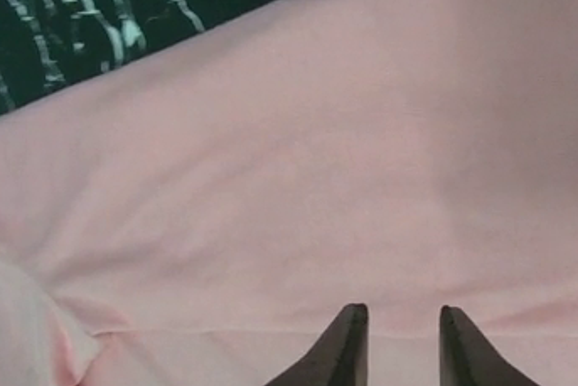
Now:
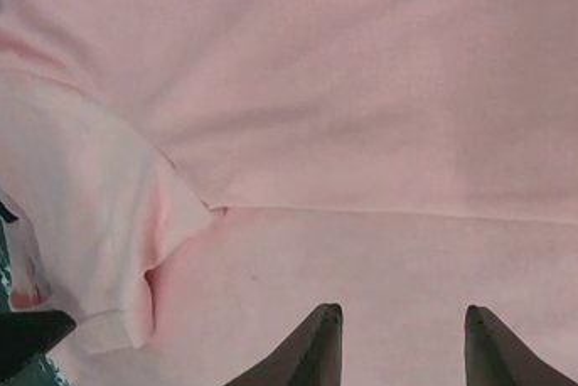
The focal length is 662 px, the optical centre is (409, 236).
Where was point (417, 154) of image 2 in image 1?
[284, 292]
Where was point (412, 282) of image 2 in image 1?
out of view
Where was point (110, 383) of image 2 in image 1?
out of view
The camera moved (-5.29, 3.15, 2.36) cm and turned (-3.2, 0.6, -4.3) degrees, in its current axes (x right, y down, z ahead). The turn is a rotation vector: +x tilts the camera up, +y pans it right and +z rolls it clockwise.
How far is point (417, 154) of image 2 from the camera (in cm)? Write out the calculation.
Same point in image 1: (284, 292)
Lens distortion: small
With the camera's turn undone = (284, 292) rotated by (3.2, -0.6, 4.3) degrees = (275, 245)
Shift in x = 275 - 417 = -142 px
Pixels from centre = 275 - 409 = -134 px
Depth = (focal length · move right - pixels from centre · move ahead) / shift = (662 · (-5.29) - (-134) · 2.36) / (-142) = (-3501.98 - (-316.24)) / (-142) = -3185.74 / (-142) = 22.4 cm
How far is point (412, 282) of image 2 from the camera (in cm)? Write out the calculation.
Same point in image 1: out of view, so can't triangulate
Estimated depth ≈ 24.9 cm
